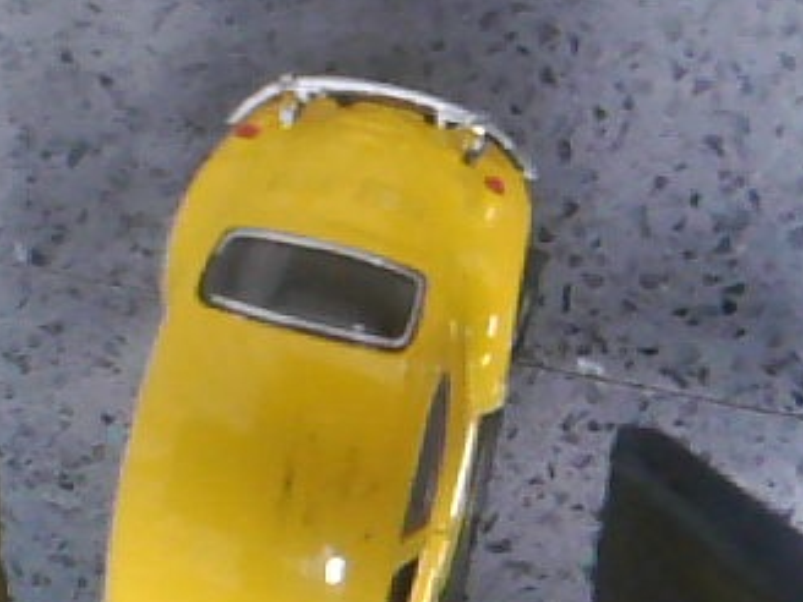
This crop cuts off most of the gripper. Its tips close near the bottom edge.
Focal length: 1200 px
approach-axis distance from the gripper tips to the yellow beetle at column 343, row 292 (millimeters): 26
Up or down in image to aim the gripper at the yellow beetle at column 343, row 292: up
